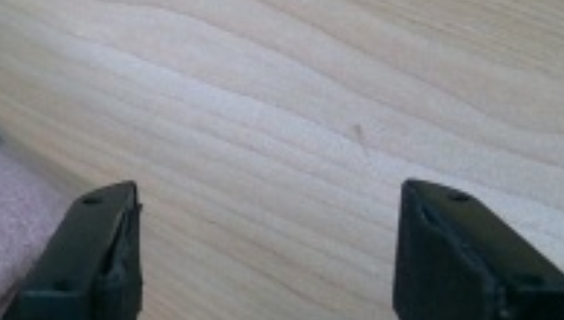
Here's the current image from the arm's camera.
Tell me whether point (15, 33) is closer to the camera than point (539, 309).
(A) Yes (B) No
B
